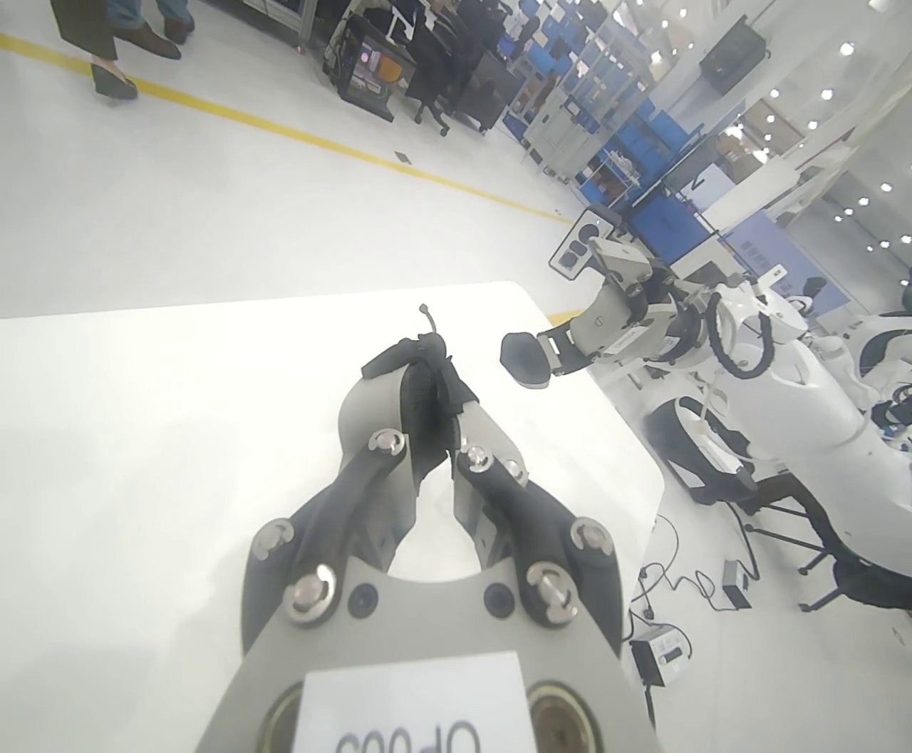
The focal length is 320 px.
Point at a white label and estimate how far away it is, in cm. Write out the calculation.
Pixel: (464, 704)
Endpoints: (301, 702), (526, 702)
Apparent size = 526 - 301 = 225 px
Actual size ≈ 3.2 cm
Distance from the camera = focal length × actual size / apparent size = 320 × 3.2 / 225 = 4.6 cm
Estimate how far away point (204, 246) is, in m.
1.177
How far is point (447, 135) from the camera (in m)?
3.240
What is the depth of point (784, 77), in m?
3.767
